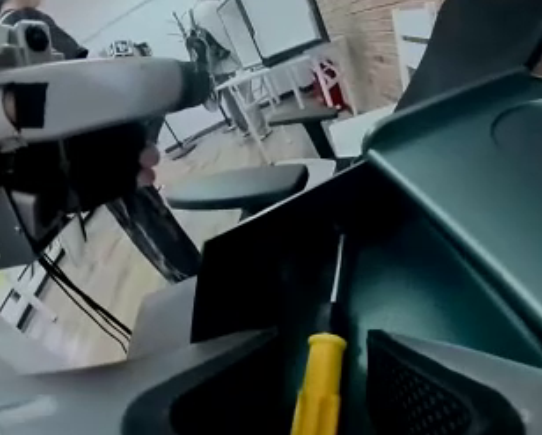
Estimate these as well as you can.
> How far does the camera sit from the spot at <245, 147>? Answer in centimetres. No need to be exact.
About 287 cm
> how far away is the spot at <132, 226> from the camera in this shot
Answer in centimetres. No need to be exact.
About 103 cm
> Which of the spot at <435, 268> and the spot at <514, 272> is the camera farther from?
The spot at <435, 268>
